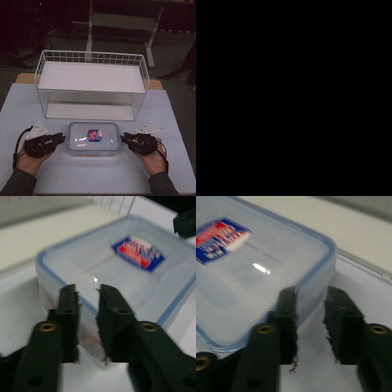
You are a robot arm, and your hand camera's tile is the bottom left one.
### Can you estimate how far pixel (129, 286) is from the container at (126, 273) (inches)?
0.6 inches

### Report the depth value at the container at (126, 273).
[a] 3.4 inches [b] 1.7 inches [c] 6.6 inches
c

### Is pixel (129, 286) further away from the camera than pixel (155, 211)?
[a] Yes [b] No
b

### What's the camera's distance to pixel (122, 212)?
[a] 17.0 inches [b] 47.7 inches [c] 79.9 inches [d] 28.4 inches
a

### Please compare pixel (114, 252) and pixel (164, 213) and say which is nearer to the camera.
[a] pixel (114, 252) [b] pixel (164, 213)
a

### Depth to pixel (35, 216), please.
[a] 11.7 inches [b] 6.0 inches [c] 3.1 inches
a

